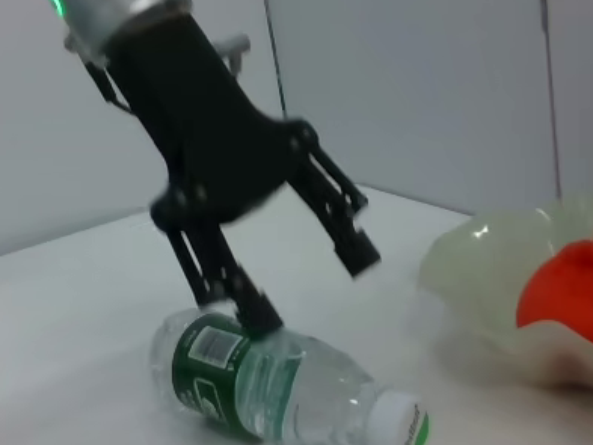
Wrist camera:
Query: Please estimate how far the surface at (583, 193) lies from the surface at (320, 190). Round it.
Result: roughly 33cm
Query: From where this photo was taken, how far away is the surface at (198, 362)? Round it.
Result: roughly 52cm
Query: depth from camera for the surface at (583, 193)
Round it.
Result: roughly 70cm
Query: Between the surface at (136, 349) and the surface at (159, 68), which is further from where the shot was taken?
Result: the surface at (136, 349)
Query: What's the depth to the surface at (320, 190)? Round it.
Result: roughly 45cm
